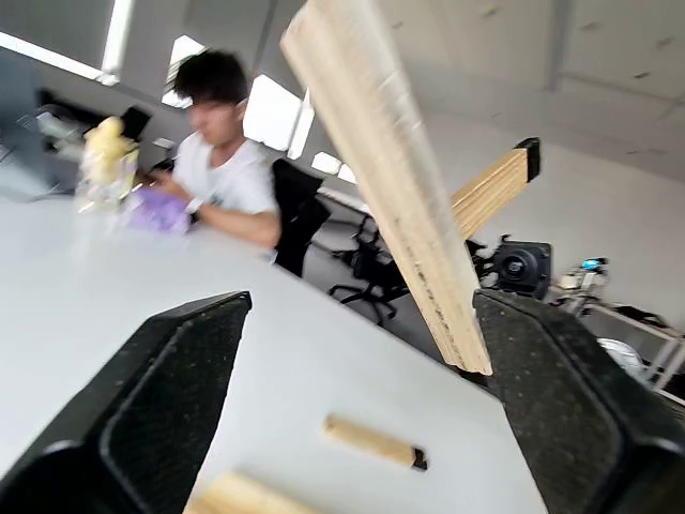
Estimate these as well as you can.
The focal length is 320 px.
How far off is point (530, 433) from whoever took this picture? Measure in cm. Around 6.9 centimetres
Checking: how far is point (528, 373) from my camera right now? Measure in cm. Around 6.9 centimetres
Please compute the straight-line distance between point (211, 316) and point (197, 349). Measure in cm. Around 0.9 centimetres
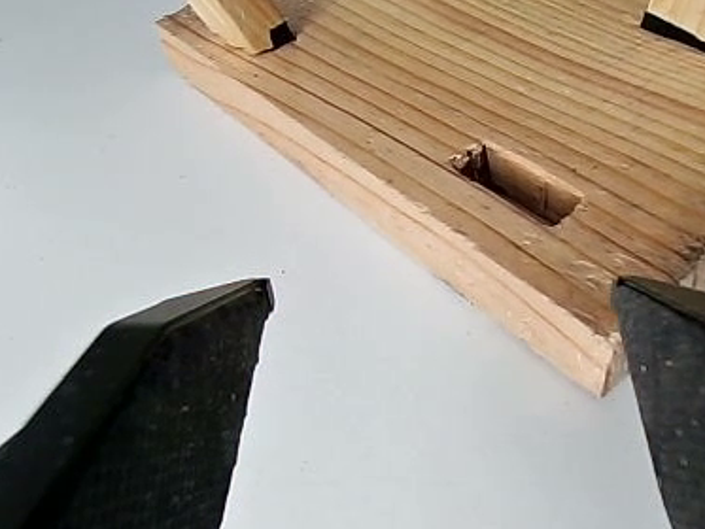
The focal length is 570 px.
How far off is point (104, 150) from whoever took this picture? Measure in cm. Around 25.0 centimetres
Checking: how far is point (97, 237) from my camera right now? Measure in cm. Around 21.6 centimetres
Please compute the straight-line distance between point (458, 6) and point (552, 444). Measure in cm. Around 17.1 centimetres
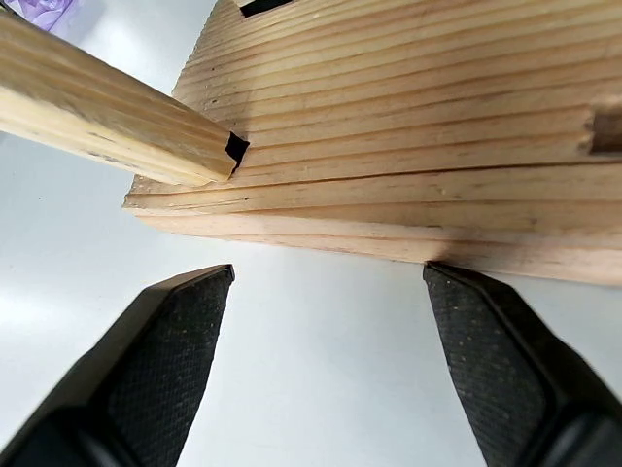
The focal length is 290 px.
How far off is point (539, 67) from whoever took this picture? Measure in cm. Around 8.1 centimetres
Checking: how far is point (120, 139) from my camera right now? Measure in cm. Around 9.1 centimetres
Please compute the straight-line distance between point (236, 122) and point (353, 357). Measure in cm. Around 11.1 centimetres
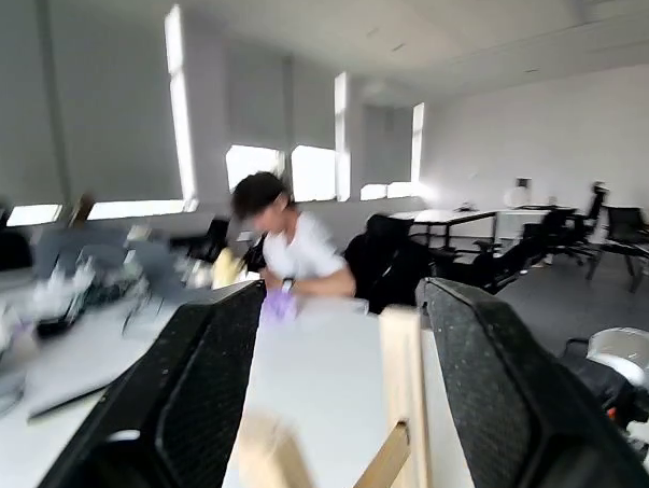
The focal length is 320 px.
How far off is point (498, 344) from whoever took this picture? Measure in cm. Around 6.0 centimetres
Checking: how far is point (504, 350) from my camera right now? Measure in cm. Around 5.8 centimetres
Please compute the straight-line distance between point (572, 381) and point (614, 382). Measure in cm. Around 36.3 centimetres
